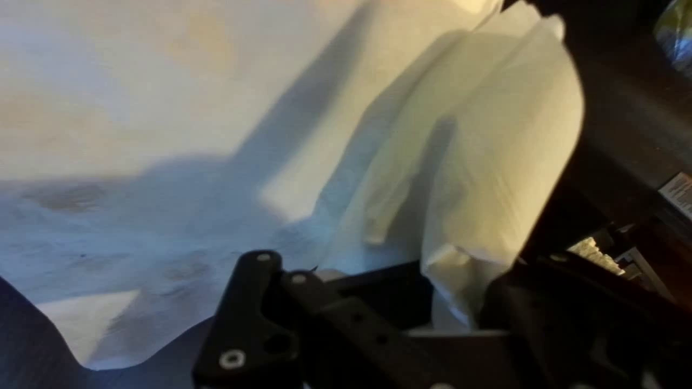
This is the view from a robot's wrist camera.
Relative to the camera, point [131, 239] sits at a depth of one hundred thirty-nine millimetres.
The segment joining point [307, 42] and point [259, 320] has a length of eighty millimetres.
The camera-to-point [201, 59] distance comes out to one hundred six millimetres.
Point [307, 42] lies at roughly one hundred twenty millimetres from the camera.
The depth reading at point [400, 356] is eighty millimetres.
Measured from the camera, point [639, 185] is six hundred forty millimetres away.
